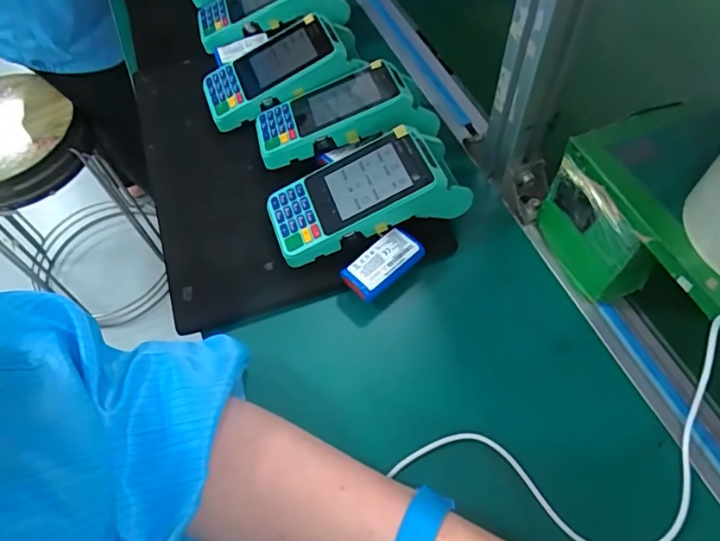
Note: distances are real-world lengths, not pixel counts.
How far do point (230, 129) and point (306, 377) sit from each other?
0.27 m

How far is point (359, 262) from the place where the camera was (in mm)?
426

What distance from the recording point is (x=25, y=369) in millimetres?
286

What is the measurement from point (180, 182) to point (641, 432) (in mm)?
445

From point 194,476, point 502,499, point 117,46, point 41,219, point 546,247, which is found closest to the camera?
point 194,476

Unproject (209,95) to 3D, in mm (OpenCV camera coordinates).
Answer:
(-153, -178, 528)

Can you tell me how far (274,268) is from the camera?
0.45 meters

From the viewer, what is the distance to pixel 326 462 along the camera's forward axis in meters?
0.32

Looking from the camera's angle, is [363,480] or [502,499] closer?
[363,480]

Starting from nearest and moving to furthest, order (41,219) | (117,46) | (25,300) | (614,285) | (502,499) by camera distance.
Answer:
(25,300), (502,499), (614,285), (117,46), (41,219)

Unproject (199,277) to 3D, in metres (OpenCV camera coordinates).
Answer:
(-0.137, 0.006, 0.444)

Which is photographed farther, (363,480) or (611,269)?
(611,269)

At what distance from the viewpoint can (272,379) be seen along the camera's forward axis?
0.41 meters

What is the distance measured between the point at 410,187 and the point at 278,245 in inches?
4.84

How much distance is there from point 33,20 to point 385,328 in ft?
2.22

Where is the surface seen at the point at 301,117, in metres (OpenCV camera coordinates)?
(-0.057, -0.150, 0.511)

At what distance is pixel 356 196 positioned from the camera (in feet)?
1.42

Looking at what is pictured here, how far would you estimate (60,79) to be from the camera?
2.796ft

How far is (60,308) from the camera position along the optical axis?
32.2cm

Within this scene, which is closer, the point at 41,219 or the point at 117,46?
the point at 117,46

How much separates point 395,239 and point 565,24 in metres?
0.20

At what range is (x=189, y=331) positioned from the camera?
0.42 metres

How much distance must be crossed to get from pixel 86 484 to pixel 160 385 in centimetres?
8.2
